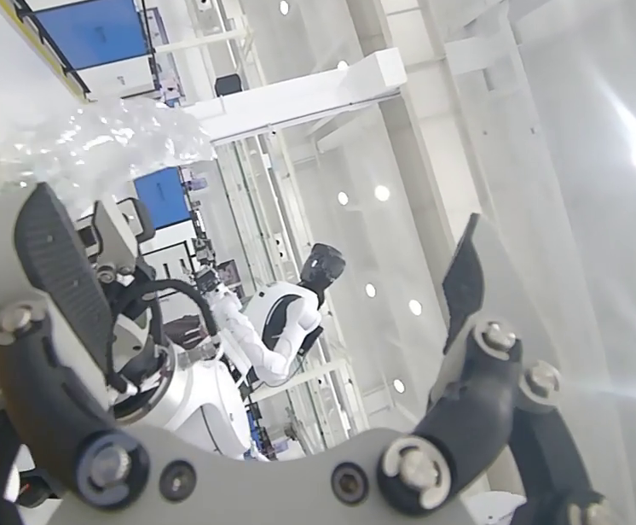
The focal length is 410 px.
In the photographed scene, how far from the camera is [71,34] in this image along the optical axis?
11.370ft

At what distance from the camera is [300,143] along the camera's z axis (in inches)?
299.96

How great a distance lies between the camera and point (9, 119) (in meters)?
2.29

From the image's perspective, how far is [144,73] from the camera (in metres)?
4.90

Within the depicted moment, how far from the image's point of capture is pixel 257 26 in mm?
6653

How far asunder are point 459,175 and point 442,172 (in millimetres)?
231

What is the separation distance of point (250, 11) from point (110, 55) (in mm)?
3437

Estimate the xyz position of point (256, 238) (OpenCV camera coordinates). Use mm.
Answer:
(-1134, -440, 7617)

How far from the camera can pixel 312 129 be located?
24.703ft

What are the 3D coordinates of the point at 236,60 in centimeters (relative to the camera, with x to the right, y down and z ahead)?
(-142.7, -364.1, 681.8)

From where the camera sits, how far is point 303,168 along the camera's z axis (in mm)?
7682

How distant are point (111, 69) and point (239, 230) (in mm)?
3700

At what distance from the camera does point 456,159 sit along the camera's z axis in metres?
5.37

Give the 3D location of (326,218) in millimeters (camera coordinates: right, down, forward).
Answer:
(168, -843, 7817)

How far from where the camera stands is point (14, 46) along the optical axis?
2624mm

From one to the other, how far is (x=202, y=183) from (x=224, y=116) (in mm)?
2702

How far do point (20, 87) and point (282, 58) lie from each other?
5.09 metres
